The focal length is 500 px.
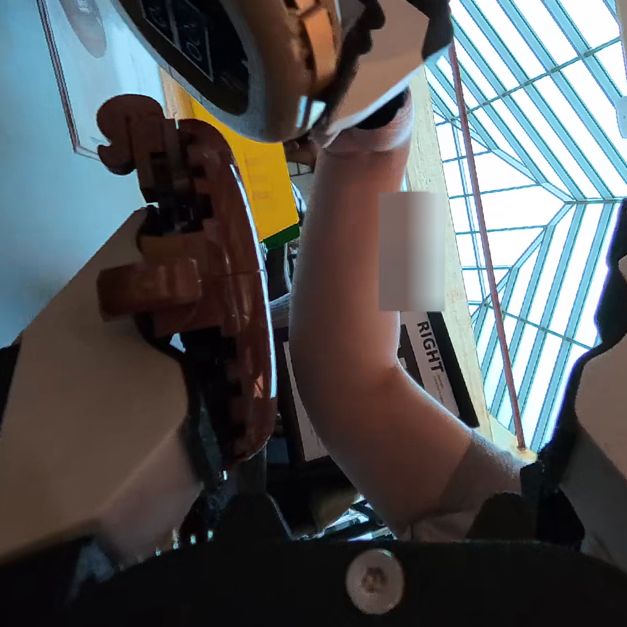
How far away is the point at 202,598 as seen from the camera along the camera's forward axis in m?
0.057

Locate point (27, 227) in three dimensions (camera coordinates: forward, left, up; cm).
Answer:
(15.4, 8.0, 2.8)

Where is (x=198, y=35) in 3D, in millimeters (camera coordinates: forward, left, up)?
(148, 35, 88)

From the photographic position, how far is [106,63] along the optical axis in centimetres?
26.3

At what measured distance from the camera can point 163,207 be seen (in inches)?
3.83

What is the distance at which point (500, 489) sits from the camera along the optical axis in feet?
1.387

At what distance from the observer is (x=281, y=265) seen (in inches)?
43.49

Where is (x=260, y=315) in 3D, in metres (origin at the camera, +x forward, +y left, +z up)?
(0.091, 0.008, 0.001)

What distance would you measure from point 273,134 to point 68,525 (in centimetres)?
12.7

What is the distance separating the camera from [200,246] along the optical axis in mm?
86

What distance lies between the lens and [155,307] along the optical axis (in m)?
0.082

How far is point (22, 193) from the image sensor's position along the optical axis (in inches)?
6.08

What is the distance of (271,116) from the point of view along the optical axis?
0.152m
